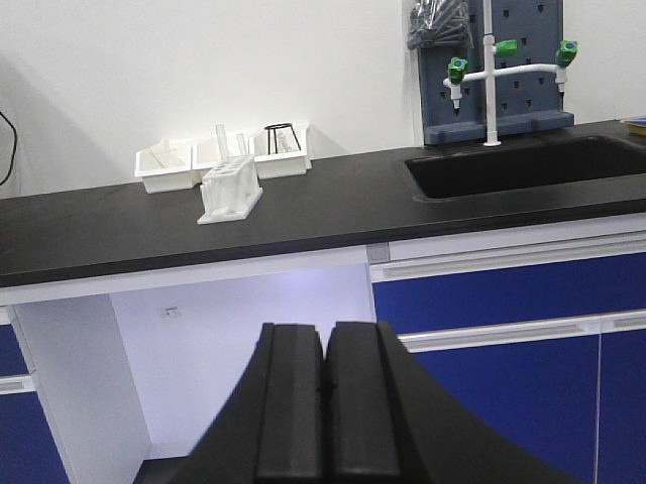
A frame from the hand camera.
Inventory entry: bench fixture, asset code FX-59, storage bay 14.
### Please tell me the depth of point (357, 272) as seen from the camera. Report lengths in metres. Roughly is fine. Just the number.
1.3

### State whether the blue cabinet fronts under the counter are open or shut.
They are shut.

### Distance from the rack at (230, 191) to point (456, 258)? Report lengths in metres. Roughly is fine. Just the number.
0.5

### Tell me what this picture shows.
A lab-style bench with a dark countertop holds white trays, a white rack and a black sink with green-handled taps, seen from above a dark gripper.

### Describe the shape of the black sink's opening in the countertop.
The sink's opening is roughly rectangular.

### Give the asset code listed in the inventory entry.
FX-59

